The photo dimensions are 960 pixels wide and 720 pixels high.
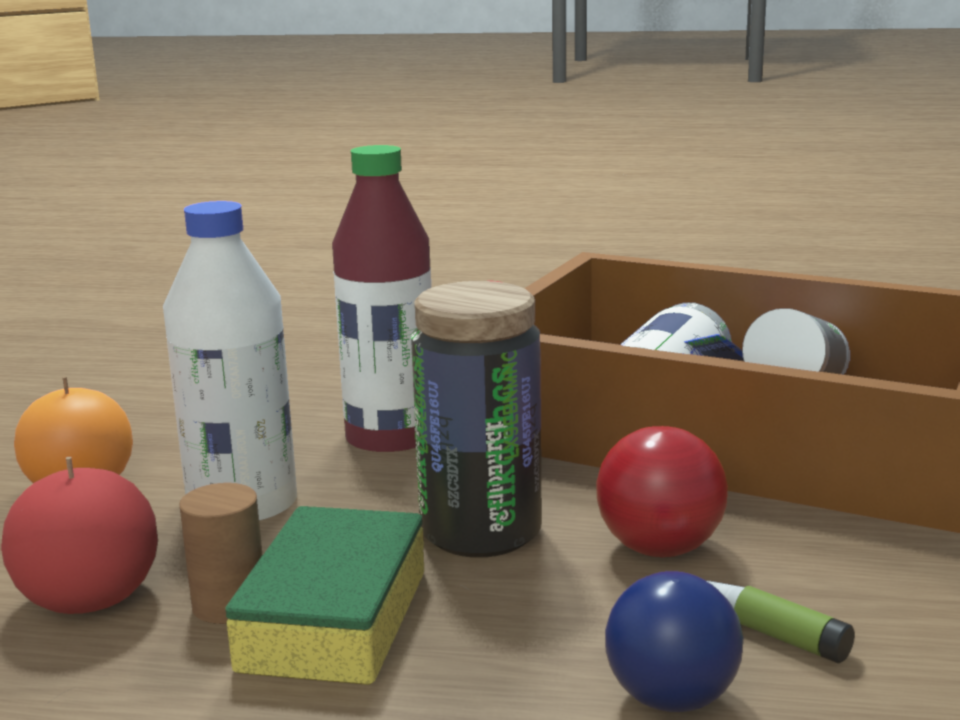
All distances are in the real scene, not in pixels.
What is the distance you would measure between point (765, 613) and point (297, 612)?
209 millimetres

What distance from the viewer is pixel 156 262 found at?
1.215 m

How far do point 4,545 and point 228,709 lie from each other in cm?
14.2

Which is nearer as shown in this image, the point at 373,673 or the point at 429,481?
the point at 373,673

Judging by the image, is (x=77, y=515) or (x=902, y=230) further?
(x=902, y=230)

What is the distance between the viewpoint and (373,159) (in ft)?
2.364

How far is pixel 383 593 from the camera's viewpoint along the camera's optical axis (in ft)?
1.781

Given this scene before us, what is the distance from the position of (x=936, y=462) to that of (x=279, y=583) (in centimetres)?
34.4

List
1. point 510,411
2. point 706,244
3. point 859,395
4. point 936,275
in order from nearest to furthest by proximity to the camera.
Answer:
1. point 510,411
2. point 859,395
3. point 936,275
4. point 706,244

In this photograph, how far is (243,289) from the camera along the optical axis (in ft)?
2.128

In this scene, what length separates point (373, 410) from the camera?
2.491 ft

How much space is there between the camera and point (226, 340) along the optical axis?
646mm

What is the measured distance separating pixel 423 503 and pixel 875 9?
3067mm

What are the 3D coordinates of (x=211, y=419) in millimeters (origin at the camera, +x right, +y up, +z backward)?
(-144, -32, -661)

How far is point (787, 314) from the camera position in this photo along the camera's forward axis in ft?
2.345

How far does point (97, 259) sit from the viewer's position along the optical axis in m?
1.232

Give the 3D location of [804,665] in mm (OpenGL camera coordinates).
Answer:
(142, -134, -540)

